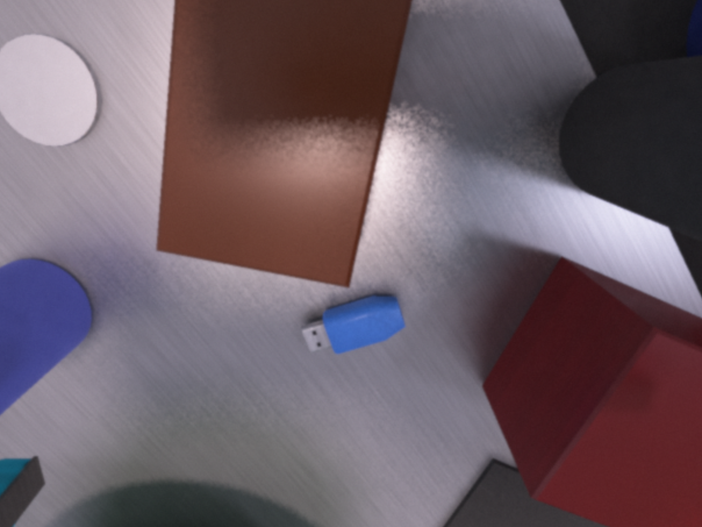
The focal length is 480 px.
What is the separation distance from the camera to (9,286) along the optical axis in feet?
0.368

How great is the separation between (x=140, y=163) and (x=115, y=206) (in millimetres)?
14

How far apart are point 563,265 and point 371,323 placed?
5.1 centimetres

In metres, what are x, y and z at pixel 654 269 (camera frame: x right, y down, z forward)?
(0.080, 0.002, 0.128)

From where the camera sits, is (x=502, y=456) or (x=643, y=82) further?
(x=502, y=456)

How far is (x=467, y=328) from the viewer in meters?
0.134

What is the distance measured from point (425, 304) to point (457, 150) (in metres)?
0.041

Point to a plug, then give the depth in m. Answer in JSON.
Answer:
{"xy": [355, 325], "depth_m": 0.125}

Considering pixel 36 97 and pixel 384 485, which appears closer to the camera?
pixel 36 97

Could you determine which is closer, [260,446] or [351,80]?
[351,80]

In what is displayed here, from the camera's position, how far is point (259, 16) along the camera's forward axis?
3.01 inches

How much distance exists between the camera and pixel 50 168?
0.396 feet

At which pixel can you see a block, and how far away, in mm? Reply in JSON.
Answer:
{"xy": [277, 123], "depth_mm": 82}

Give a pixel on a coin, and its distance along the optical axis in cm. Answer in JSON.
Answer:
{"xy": [45, 90], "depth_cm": 11.3}

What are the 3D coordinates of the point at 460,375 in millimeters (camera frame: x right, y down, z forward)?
(32, 32, 139)

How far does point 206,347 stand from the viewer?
0.449 feet

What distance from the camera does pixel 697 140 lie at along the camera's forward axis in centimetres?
7.0

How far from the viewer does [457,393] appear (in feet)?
0.463

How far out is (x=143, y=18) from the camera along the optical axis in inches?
4.31

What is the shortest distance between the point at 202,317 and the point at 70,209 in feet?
0.144
